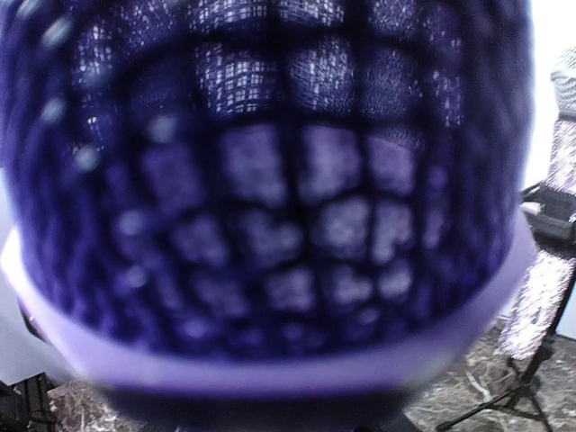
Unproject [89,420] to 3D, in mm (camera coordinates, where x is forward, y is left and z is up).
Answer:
(335, 288, -309)

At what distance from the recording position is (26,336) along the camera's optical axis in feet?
1.276

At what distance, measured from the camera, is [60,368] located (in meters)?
0.433

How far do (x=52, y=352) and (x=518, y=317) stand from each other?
67.0cm

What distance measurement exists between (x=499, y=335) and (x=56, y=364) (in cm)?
81.3

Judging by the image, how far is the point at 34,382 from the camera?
38.4cm

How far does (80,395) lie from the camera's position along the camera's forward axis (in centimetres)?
37.8

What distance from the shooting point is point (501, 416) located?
0.929 feet

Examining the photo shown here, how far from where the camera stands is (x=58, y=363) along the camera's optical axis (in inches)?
16.93

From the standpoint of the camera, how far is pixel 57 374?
0.429 metres

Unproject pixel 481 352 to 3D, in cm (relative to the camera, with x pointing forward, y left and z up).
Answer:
(40.2, -33.6, -22.5)

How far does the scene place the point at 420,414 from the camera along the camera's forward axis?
1.074 ft

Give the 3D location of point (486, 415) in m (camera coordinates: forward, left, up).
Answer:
(0.294, -0.282, -0.271)

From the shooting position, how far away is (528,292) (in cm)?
17.1
